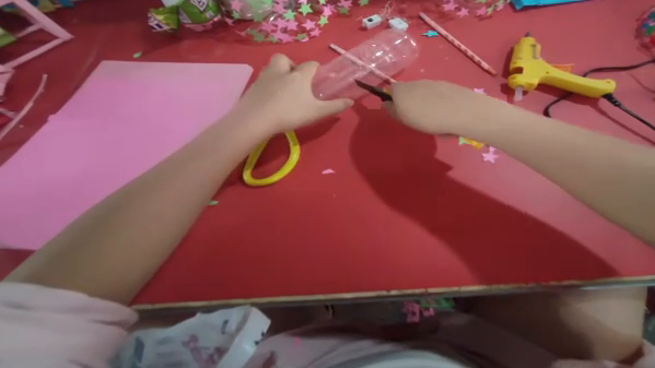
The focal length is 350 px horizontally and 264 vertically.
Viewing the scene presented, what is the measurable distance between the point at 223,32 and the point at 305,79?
0.832ft

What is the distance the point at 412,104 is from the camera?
0.938 ft

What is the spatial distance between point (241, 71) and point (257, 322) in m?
0.351

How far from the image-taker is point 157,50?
0.475 m

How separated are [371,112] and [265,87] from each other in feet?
0.422

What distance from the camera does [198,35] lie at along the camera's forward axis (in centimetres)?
47.3

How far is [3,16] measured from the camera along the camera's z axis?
0.513m

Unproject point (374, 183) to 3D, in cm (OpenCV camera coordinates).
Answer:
(4.8, -0.2, 35.7)

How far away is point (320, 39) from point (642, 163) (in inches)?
16.34

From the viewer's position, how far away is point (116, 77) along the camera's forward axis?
0.461 metres

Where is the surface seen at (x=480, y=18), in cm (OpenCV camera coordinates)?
(21.9, -30.8, 41.6)

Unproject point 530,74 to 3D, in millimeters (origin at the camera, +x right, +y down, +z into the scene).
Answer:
(234, -161, 350)

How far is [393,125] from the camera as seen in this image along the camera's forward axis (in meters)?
0.376

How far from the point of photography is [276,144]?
382 millimetres

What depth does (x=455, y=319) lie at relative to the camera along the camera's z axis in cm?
49.6

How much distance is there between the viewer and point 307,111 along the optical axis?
319 mm

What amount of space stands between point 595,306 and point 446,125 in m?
0.283
